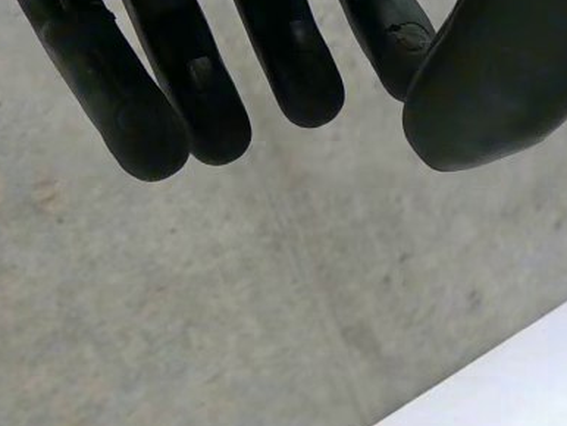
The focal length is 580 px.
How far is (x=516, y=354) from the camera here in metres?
0.749

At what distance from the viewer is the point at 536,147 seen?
88.5 centimetres

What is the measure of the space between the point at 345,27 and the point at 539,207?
1.335 ft

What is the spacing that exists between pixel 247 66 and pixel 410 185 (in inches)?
10.99

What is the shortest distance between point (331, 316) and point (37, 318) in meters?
0.339

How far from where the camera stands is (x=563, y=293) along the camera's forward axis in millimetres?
861

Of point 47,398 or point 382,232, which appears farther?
point 382,232

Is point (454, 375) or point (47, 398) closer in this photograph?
point (47, 398)

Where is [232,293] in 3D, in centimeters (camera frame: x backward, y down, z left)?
(-70.5, 9.5, 6.0)

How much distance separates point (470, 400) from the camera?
0.679 metres

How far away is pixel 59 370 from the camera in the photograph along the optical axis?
0.636 metres

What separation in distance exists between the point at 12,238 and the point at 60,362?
14.2 centimetres

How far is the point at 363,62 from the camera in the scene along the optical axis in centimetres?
80.9

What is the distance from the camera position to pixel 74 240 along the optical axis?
0.658m

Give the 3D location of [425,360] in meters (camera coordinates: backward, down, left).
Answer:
(-0.772, 0.195, -0.189)

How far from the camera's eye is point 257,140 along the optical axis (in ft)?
2.438

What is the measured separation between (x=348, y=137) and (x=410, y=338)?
282 mm

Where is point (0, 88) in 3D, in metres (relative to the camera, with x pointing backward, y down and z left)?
(-0.655, -0.140, 0.318)

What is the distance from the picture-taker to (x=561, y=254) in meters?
0.872

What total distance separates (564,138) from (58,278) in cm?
77.5
